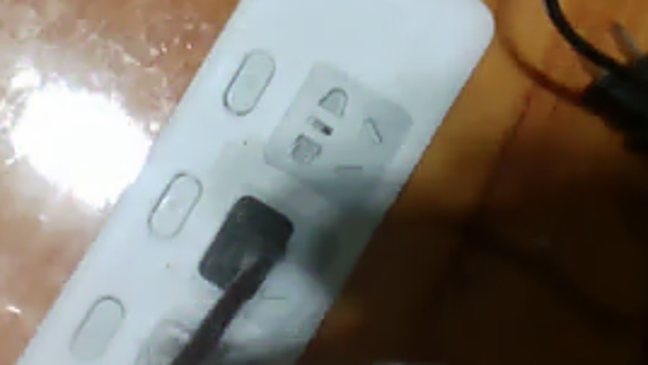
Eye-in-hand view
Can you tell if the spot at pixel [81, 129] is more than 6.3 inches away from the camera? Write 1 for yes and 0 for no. 1
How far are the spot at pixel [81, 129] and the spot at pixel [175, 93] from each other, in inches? 1.3
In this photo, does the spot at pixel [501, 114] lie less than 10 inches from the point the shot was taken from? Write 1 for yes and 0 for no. 0
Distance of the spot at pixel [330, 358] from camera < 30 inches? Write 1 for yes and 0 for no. 1
